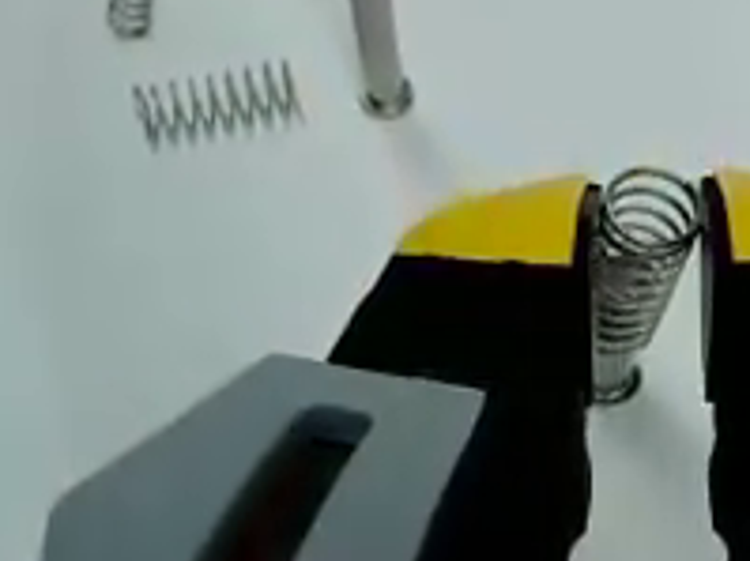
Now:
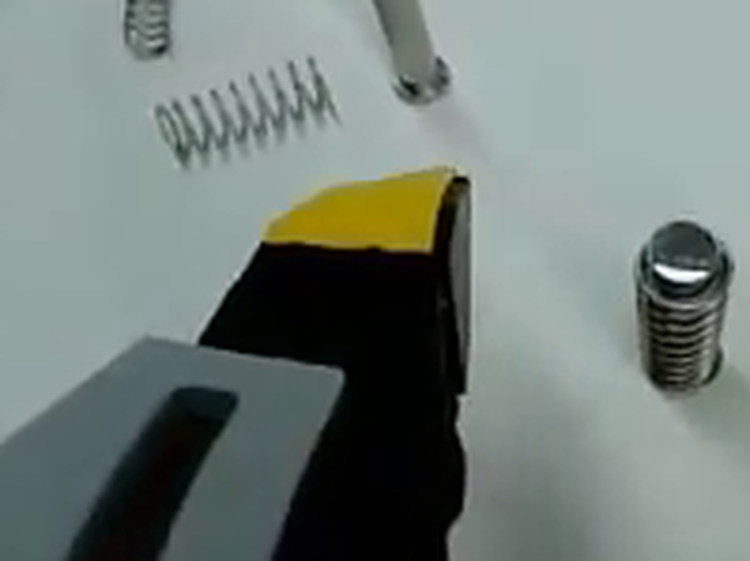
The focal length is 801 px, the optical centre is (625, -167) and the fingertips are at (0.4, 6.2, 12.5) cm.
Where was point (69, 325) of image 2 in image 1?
[28, 288]
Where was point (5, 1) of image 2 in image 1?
out of view
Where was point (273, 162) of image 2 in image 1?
[239, 154]
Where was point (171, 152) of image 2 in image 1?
[142, 132]
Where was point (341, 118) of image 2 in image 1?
[307, 121]
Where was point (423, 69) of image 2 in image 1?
[391, 88]
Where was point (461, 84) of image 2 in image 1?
[423, 105]
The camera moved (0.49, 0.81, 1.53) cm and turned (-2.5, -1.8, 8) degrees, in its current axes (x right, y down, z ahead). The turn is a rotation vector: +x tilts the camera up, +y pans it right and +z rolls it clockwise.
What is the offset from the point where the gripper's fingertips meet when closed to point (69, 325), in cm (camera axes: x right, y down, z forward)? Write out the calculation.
Same point in image 1: (28, 288)
Lens distortion: too large to triangulate
Depth by eye ~ 13.6 cm
Right of the camera ~ -14.1 cm
Down from the camera ~ 12.5 cm
From the fingertips = (right, down, depth) - fingertips = (-14.1, 12.5, 13.6) - (0.4, 6.2, 12.5) = (-14.5, 6.3, 1.1) cm
Would the fingertips close on that exact spot? no
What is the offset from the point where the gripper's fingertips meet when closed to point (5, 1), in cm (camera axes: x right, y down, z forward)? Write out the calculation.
Same point in image 1: out of view, so can't triangulate
Depth by eye ~ 23.8 cm
Right of the camera ~ -24.2 cm
Down from the camera ~ 6.6 cm
From the fingertips = (right, down, depth) - fingertips = (-24.2, 6.6, 23.8) - (0.4, 6.2, 12.5) = (-24.6, 0.4, 11.3) cm
Would the fingertips close on that exact spot? no
